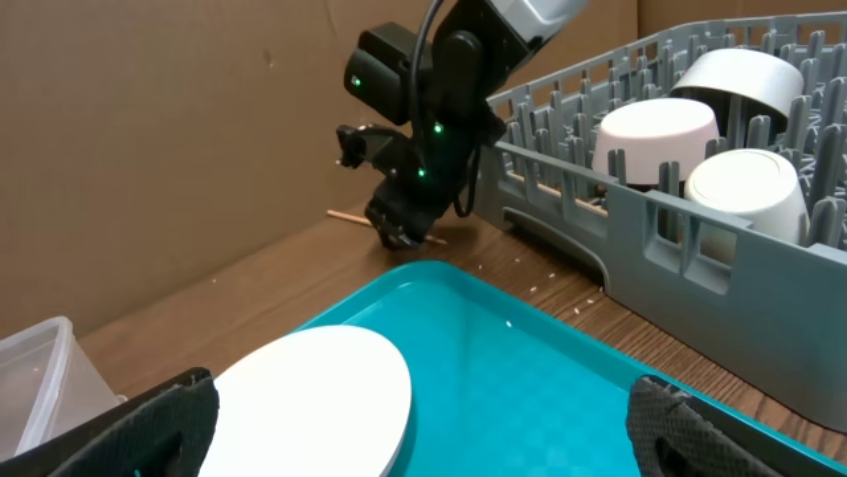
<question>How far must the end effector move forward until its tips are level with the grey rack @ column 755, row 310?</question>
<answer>134 mm.</answer>
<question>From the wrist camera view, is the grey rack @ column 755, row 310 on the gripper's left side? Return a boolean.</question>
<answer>False</answer>
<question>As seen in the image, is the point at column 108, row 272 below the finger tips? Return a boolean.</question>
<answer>False.</answer>
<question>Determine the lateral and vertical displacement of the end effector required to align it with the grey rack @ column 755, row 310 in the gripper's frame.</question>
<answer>Right 193 mm; down 74 mm.</answer>
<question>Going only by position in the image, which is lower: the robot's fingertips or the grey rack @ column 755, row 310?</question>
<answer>The robot's fingertips.</answer>
